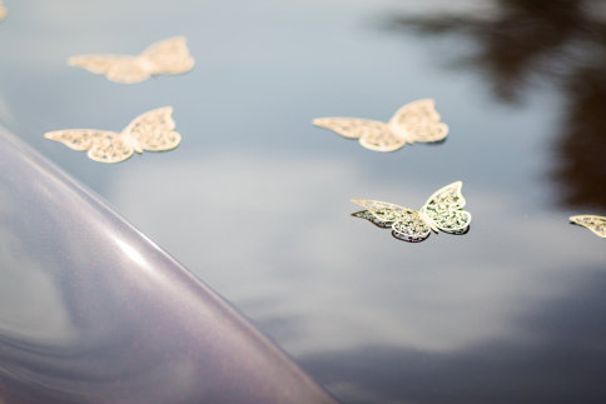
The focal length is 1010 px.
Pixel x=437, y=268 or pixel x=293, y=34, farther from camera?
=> Pixel x=293, y=34
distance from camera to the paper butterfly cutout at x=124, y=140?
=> ~69.6 centimetres
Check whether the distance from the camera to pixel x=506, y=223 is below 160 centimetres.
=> Yes
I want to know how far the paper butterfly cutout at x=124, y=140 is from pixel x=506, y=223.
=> ~26.6 centimetres
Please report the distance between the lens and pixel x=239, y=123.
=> ~71.5 centimetres
